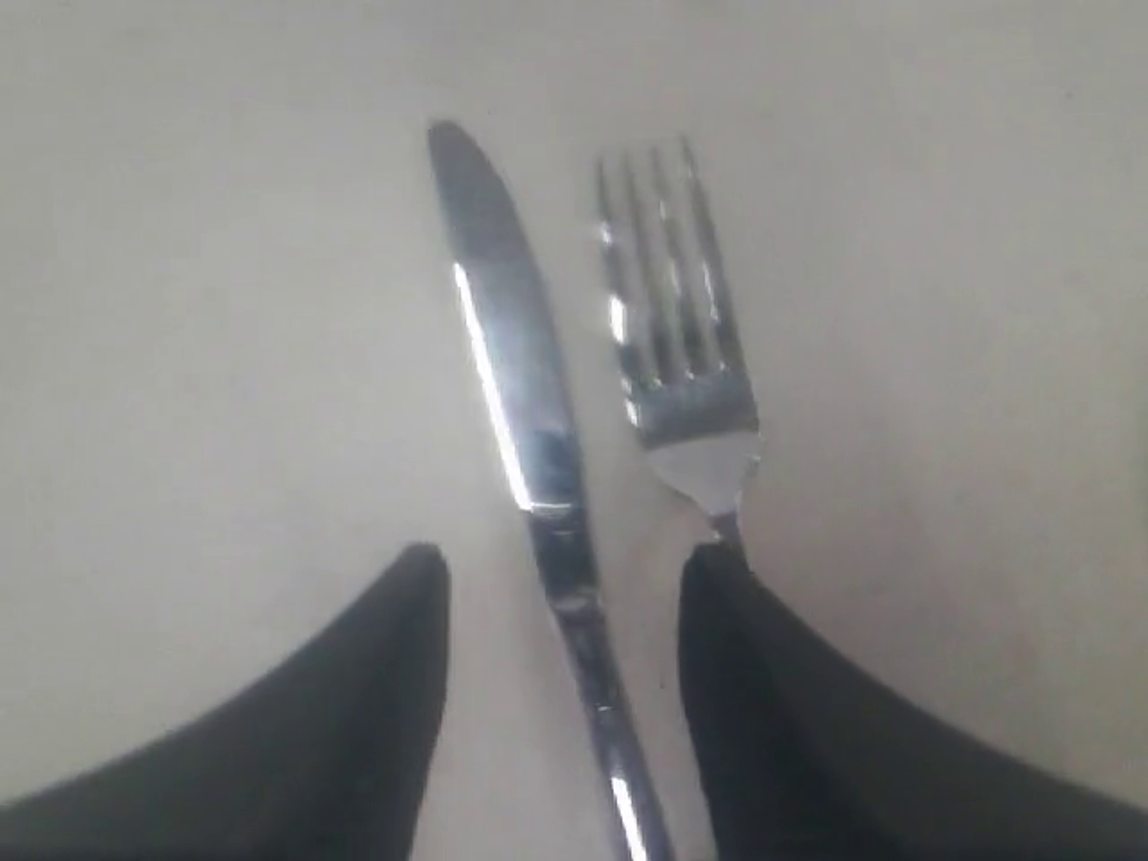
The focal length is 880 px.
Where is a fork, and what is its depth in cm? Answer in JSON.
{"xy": [675, 323], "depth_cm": 19.3}
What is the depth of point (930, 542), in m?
0.186
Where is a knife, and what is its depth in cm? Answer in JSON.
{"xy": [510, 361], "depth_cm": 19.7}
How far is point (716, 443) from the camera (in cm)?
19.1
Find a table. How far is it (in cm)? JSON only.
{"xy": [214, 271], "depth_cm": 20.5}
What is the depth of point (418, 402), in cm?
19.9
